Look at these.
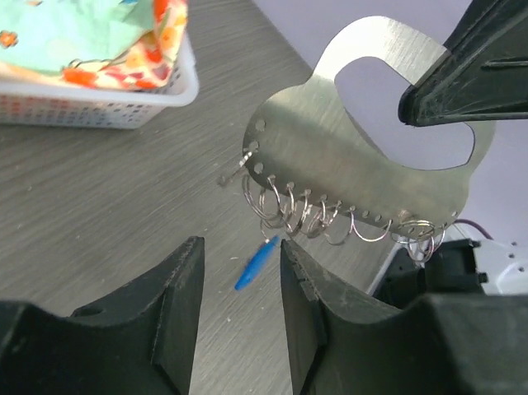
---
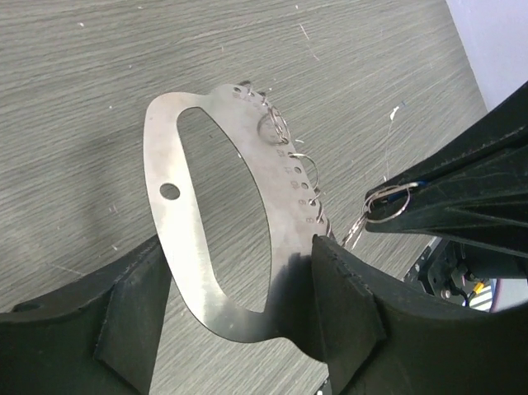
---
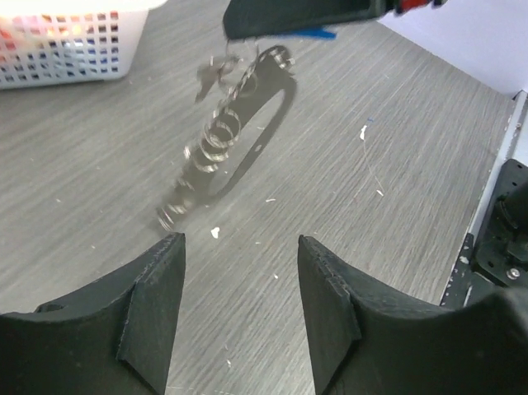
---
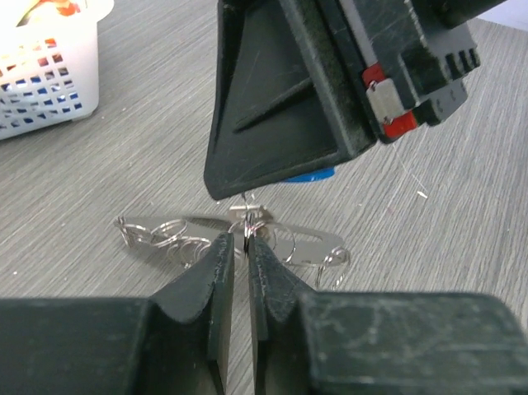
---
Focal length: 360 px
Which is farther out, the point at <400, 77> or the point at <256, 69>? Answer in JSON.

{"answer": "point at <256, 69>"}

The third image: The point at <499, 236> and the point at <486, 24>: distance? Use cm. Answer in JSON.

{"answer_cm": 37.0}

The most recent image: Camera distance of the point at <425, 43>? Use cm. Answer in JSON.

{"answer_cm": 7.6}

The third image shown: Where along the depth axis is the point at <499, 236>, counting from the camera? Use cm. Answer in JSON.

{"answer_cm": 37.9}

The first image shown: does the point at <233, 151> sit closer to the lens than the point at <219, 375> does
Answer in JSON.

{"answer": false}

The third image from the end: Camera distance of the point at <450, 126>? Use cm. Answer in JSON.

{"answer_cm": 51.0}

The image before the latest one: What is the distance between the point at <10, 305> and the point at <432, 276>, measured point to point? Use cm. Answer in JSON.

{"answer_cm": 34.4}

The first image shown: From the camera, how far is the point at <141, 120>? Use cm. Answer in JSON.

{"answer_cm": 42.6}

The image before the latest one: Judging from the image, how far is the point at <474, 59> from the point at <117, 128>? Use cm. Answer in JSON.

{"answer_cm": 57.4}

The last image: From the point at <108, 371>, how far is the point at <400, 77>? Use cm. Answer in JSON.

{"answer_cm": 7.9}

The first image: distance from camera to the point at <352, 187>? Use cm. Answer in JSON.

{"answer_cm": 16.4}

